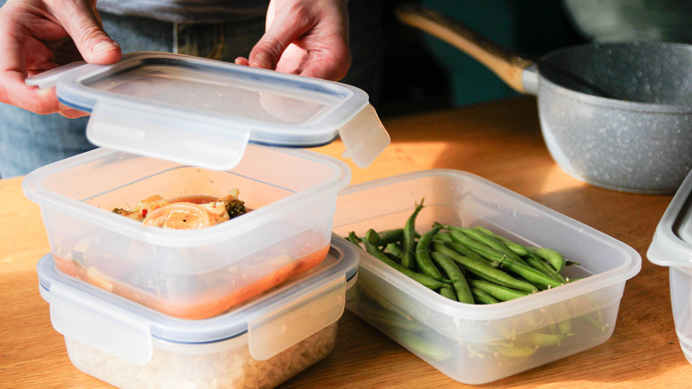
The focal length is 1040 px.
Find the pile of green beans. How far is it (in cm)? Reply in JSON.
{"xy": [465, 260], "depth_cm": 67.2}
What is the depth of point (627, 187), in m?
0.856
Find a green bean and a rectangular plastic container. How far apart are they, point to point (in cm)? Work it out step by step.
Green bean: pixel (505, 261), depth ~ 66.9 cm
Rectangular plastic container: pixel (188, 253), depth ~ 53.3 cm
Offset across the image ~ 18.3 cm
Depth offset = 66.9 - 53.3 = 13.6 cm
Total distance = sqrt(offset across the image**2 + depth offset**2) = sqrt(18.3**2 + 13.6**2) = 22.8 cm
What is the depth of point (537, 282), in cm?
65.5
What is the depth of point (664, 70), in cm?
91.4
